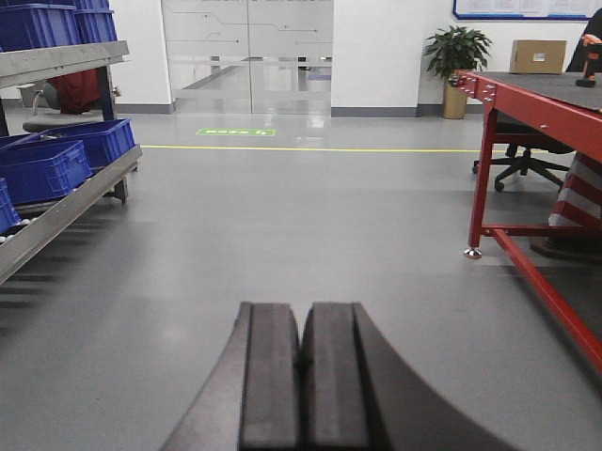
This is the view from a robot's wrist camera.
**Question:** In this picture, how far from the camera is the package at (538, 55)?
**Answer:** 223.7 centimeters

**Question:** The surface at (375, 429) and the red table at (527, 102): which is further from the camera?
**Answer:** The red table at (527, 102)

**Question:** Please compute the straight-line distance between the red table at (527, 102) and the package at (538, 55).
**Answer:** 74.7 centimeters

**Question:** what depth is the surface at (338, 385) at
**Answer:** 9.0 centimeters

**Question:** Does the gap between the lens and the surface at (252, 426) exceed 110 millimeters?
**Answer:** No

